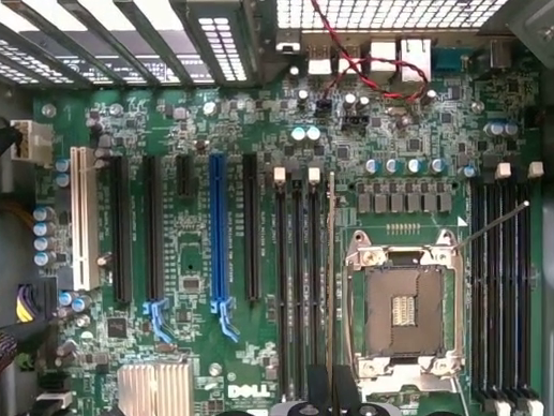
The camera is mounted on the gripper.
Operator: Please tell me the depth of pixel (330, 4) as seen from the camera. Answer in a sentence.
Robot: The camera is 20.2 cm from pixel (330, 4).
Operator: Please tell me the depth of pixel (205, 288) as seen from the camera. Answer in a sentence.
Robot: The camera is 26.9 cm from pixel (205, 288).
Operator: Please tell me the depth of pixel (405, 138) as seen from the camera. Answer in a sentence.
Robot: The camera is 26.7 cm from pixel (405, 138).
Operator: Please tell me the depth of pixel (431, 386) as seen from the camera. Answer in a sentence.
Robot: The camera is 25.4 cm from pixel (431, 386).
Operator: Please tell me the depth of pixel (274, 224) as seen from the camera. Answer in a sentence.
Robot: The camera is 26.8 cm from pixel (274, 224).
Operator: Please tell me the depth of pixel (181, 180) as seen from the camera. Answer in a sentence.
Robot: The camera is 26.2 cm from pixel (181, 180).
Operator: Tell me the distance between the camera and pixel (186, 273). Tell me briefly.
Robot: Approximately 26.9 cm.
